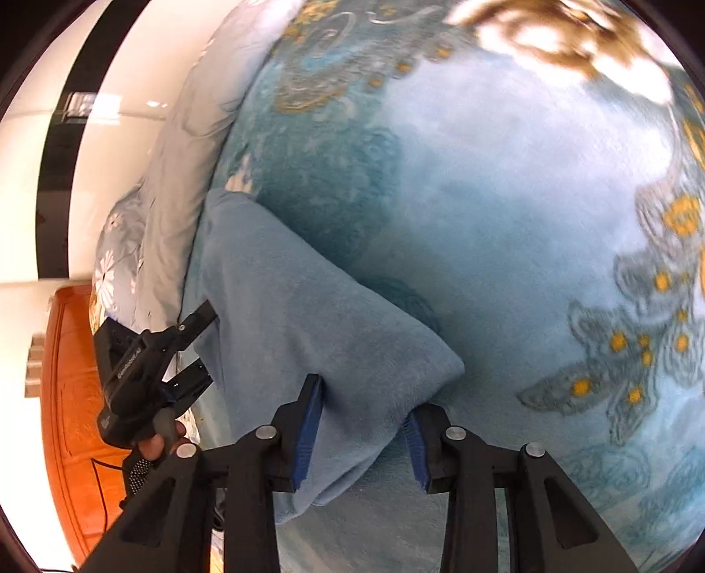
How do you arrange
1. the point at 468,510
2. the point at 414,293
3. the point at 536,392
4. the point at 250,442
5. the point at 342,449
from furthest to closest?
the point at 414,293 > the point at 342,449 > the point at 536,392 > the point at 250,442 > the point at 468,510

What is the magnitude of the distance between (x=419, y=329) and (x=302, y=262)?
75 millimetres

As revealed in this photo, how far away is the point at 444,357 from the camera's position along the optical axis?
101 mm

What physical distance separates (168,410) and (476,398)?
0.831 ft

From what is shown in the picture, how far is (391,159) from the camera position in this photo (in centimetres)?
14.1

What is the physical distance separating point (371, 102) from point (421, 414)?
0.191 metres

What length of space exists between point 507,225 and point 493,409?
0.083 meters

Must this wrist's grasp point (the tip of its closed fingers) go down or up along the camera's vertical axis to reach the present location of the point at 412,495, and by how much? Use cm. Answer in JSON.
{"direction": "down", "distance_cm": 8.0}

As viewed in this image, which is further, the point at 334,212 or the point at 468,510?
the point at 334,212

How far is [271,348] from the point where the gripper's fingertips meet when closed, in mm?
53

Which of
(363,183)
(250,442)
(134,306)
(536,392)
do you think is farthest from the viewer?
(134,306)

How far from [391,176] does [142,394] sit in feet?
0.849

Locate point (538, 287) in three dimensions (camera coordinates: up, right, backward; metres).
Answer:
(0.007, 0.075, -0.094)

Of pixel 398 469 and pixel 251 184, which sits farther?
pixel 251 184

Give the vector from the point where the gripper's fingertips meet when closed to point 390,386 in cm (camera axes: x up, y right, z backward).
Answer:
(0.4, 1.2, 2.8)

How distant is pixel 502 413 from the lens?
0.338 ft

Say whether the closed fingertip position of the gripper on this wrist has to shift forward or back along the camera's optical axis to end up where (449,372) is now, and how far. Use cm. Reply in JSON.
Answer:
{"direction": "back", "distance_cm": 3.0}

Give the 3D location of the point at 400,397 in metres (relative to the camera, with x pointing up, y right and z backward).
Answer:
(-0.036, 0.016, -0.097)

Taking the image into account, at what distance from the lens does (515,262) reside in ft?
0.329

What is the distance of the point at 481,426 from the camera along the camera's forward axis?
10.9cm

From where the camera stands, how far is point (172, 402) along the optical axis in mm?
201

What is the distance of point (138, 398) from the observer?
166 millimetres

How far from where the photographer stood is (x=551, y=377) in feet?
0.293

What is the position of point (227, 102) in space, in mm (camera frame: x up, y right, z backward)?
(310, -201, -295)

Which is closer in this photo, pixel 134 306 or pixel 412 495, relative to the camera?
pixel 412 495

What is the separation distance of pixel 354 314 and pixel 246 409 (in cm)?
11.0

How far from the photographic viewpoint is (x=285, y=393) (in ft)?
0.453
